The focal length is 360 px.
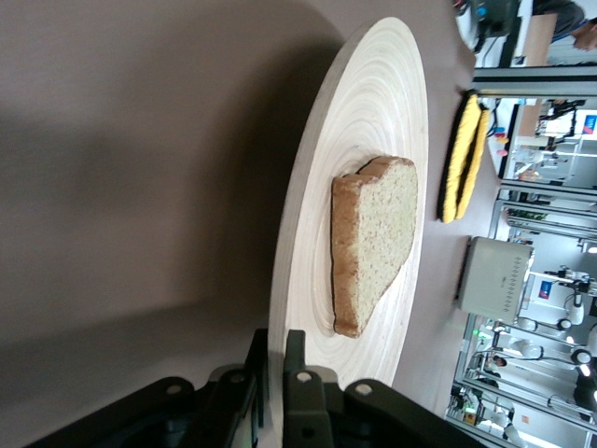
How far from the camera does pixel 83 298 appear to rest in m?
0.135

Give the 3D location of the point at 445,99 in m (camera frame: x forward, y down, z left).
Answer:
(0.540, -0.193, -0.216)

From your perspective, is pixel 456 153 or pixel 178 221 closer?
pixel 178 221

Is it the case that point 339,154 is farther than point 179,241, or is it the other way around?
point 339,154

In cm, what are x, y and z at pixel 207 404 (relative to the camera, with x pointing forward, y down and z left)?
(10.0, 4.9, 2.6)

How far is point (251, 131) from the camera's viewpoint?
19.4 centimetres

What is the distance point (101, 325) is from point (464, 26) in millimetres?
629

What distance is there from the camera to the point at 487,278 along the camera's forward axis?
1111mm

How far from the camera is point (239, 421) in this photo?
92 millimetres

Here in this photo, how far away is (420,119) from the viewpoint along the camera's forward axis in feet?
1.047

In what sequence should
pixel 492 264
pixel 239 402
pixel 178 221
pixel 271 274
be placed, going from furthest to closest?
pixel 492 264
pixel 271 274
pixel 178 221
pixel 239 402

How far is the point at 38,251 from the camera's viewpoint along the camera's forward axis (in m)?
0.119

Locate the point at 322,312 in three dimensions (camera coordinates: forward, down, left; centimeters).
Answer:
(23.7, 5.5, -1.4)

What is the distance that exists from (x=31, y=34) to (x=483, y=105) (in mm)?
754

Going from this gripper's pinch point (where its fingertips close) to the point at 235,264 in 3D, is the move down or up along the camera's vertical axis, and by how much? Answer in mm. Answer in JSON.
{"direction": "up", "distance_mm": 42}

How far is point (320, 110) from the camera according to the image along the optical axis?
0.147m

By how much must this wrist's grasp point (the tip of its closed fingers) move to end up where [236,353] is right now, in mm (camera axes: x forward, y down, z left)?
(57, 14, 29)

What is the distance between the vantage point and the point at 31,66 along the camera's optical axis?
0.108 m

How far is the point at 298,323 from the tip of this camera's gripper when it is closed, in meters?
0.034

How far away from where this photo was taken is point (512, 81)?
1.963 ft

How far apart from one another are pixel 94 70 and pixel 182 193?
59mm

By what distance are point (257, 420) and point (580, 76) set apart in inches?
26.14

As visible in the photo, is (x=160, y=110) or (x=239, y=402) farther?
(x=160, y=110)

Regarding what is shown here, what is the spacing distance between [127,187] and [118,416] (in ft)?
0.270

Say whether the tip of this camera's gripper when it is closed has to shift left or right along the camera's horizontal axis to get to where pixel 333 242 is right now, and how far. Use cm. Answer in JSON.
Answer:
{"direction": "right", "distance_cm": 3.1}

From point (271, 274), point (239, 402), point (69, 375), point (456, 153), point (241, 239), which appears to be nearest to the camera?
point (239, 402)
